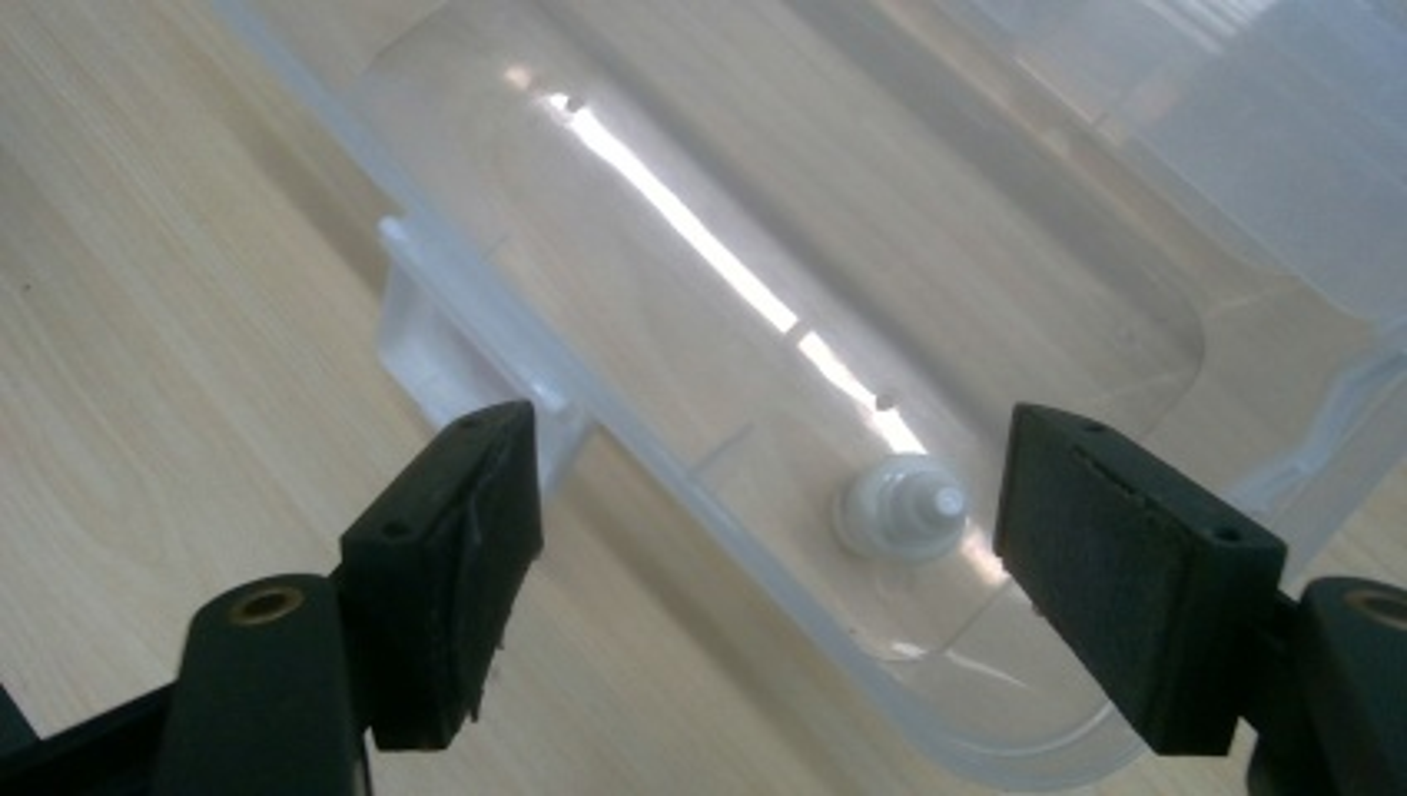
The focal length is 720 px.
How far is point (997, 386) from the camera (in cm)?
25.5
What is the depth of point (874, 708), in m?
0.237
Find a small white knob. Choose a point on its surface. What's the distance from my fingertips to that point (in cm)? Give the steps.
Where the fingertips would meet: at (759, 440), depth ≈ 11.2 cm
Small white knob: at (897, 509), depth ≈ 24.8 cm
Ahead = object depth − fingertip depth = 24.8 − 11.2 = 13.6 cm
Right of the fingertips ≈ 5.8 cm
Down from the fingertips ≈ 3.2 cm
Distance = √(ahead² + right² + down²) = √(13.6² + 5.8² + 3.2²) = 15.1 cm
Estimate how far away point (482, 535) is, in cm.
8.0
